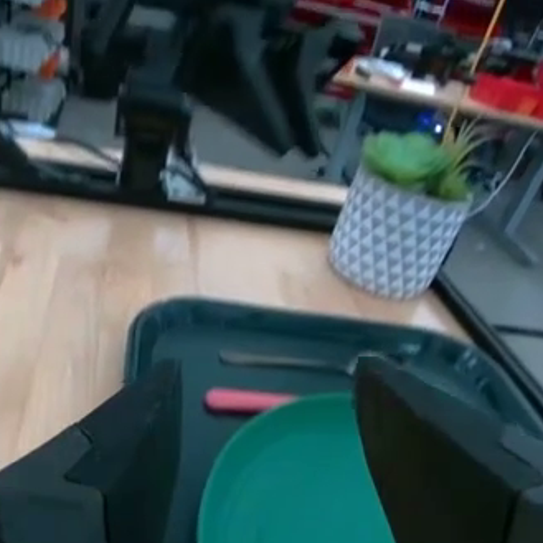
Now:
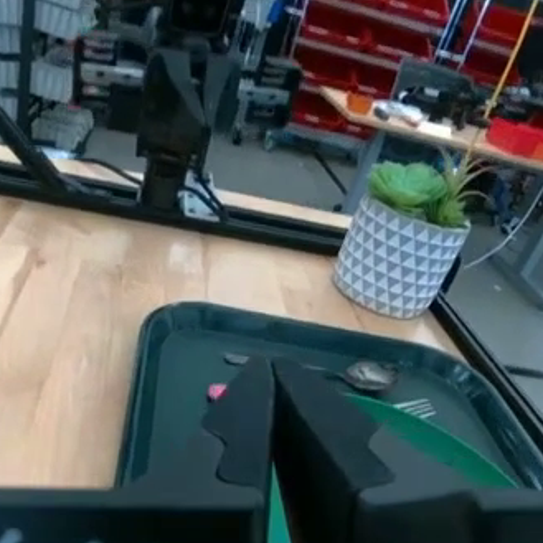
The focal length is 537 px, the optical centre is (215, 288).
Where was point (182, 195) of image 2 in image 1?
[164, 176]
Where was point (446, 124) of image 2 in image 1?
[429, 81]
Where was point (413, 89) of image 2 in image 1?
[395, 46]
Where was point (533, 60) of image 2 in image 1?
[515, 10]
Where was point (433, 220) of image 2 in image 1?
[433, 194]
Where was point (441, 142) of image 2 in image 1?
[425, 101]
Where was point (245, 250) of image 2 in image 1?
[234, 231]
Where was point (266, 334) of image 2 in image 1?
[265, 328]
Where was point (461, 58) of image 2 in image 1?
[441, 10]
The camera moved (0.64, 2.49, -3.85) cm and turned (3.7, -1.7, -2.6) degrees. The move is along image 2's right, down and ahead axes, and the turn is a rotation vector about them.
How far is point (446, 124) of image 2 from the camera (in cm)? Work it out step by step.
In image 1: (429, 81)
Lens distortion: small
Without the rotation = (429, 81) rotated by (-3.7, 1.7, 2.6) degrees = (451, 128)
Parallax in x = 451 - 446 = 5 px, too small to triangulate
Depth by eye ≈ 253.3 cm
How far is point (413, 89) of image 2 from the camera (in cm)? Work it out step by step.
In image 1: (395, 46)
Lens distortion: small
Without the rotation = (395, 46) rotated by (-3.7, 1.7, 2.6) degrees = (418, 93)
Parallax in x = 418 - 413 = 5 px, too small to triangulate
Depth by eye ≈ 265.0 cm
